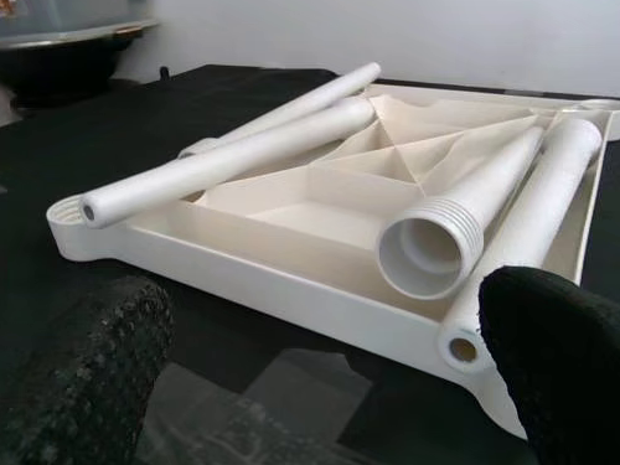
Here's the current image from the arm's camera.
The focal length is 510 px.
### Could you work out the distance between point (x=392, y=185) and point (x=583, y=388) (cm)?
about 33.0 cm

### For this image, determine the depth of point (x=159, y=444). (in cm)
about 22.8 cm

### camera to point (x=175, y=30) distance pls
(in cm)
about 96.1 cm

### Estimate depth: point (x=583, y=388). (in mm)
about 71 mm

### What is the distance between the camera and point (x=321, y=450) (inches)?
about 8.8 in

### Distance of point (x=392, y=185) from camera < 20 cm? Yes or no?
no

